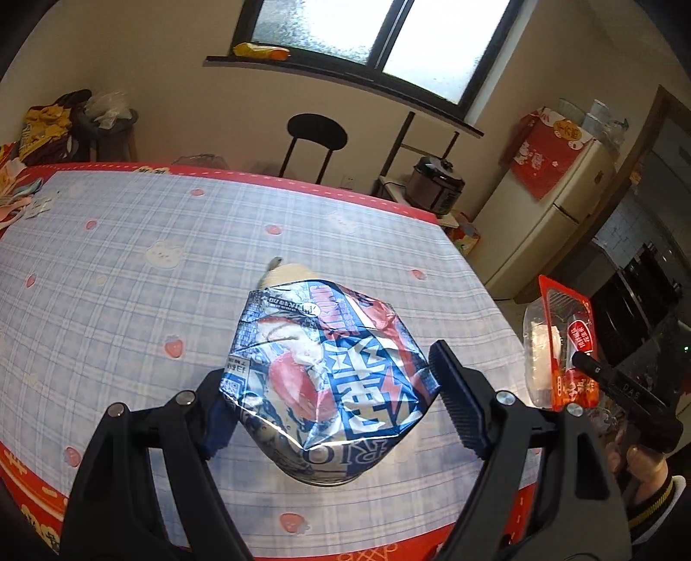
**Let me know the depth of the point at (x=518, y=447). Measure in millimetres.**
52 millimetres.

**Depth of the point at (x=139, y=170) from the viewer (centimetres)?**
42.6 centimetres.

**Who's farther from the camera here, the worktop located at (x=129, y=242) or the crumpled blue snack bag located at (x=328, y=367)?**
The worktop.

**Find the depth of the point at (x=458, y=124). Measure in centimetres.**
129.5 centimetres.

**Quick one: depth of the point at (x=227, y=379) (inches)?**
3.2 inches.

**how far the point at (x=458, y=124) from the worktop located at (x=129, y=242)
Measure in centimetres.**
164.1 centimetres.

